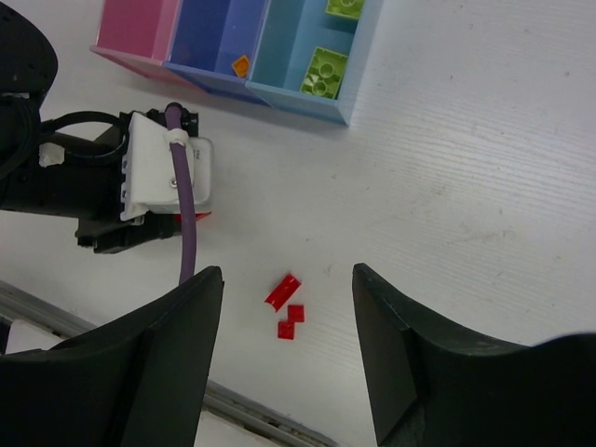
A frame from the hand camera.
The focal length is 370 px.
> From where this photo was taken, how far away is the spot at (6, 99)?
16.9 centimetres, roughly.
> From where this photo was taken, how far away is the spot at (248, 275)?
36.6 centimetres, roughly.
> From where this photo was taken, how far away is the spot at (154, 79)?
38.0 centimetres, roughly.
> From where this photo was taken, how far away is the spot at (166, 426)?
8.7 centimetres, roughly.
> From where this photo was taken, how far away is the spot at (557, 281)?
30.1 centimetres, roughly.
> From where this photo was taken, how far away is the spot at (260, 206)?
36.0 centimetres, roughly.
